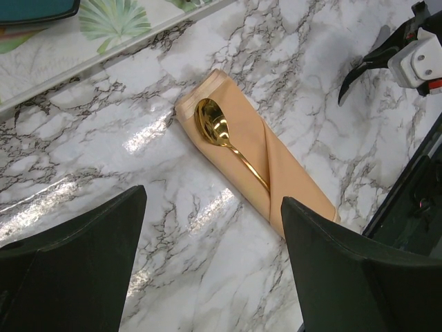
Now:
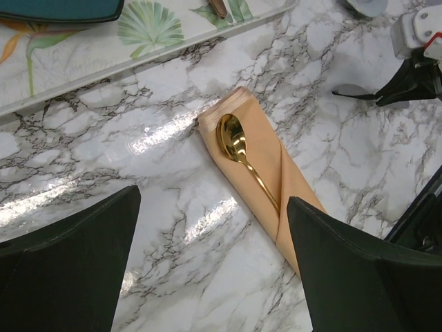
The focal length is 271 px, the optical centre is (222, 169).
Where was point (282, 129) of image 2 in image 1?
[264, 108]
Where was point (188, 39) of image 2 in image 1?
[156, 27]
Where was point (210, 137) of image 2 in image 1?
[189, 125]
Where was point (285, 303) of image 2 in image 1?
[286, 280]
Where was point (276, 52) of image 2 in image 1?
[250, 29]
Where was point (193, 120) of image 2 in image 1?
[171, 109]
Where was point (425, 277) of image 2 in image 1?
on the gripper
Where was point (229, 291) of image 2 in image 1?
[228, 274]
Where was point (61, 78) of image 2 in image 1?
[28, 82]
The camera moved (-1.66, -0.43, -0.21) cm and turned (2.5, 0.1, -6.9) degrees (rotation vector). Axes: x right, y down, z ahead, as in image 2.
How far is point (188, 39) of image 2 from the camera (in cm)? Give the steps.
In image 1: (156, 27)
Lens distortion: small
Corrected for the turn = (156, 27) rotated by (-2.5, -0.1, 6.9) degrees = (173, 35)
Parallax in x = 173 − 188 = -15 px
Pixels from centre = 173 − 222 = -49 px
Depth = (focal length × move right − pixels from centre × move ahead) ÷ parallax = (271 × (-1.66) − (-49) × (-0.21)) ÷ (-15) = (-449.86 − 10.29) ÷ (-15) = -460.15 ÷ (-15) = 30.7 cm
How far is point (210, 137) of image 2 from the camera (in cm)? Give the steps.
In image 1: (189, 125)
Lens distortion: small
Corrected for the turn = (189, 125) rotated by (-2.5, -0.1, 6.9) degrees = (194, 133)
Parallax in x = 194 − 210 = -16 px
Pixels from centre = 194 − 222 = -28 px
Depth = (focal length × move right − pixels from centre × move ahead) ÷ parallax = (271 × (-1.66) − (-28) × (-0.21)) ÷ (-16) = (-449.86 − 5.88) ÷ (-16) = -455.74 ÷ (-16) = 28.5 cm
